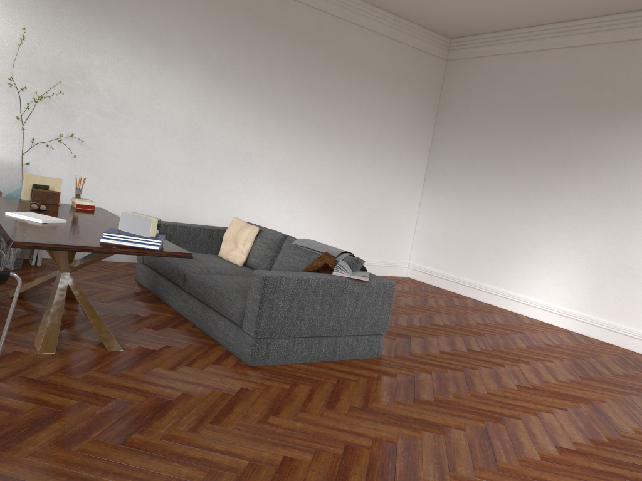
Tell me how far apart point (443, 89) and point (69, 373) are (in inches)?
303

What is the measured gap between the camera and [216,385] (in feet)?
11.2

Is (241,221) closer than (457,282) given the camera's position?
Yes

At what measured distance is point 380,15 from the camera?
817cm

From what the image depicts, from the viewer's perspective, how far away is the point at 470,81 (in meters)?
8.73

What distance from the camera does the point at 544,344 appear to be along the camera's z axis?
240 inches

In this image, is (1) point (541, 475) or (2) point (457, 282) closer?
(1) point (541, 475)

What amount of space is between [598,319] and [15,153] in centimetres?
698

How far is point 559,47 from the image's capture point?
295 inches

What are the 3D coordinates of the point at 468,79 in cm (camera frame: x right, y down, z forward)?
(232, -273, 877)

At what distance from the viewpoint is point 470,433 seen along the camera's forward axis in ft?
10.9

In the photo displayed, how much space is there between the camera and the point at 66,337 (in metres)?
3.80

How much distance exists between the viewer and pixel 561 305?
728cm

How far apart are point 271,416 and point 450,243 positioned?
20.7 feet

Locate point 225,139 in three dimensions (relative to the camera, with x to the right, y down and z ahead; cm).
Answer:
(-124, -147, 719)

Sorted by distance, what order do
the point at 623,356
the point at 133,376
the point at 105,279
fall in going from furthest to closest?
1. the point at 623,356
2. the point at 105,279
3. the point at 133,376

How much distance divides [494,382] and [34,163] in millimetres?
5130

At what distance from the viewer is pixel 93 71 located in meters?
6.14

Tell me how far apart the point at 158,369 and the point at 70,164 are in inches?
144

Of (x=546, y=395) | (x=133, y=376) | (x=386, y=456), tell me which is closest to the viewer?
(x=386, y=456)

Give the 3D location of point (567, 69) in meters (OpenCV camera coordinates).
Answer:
(3.29, -2.45, 7.43)

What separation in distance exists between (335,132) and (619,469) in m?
6.01

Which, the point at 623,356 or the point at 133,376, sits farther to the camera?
the point at 623,356
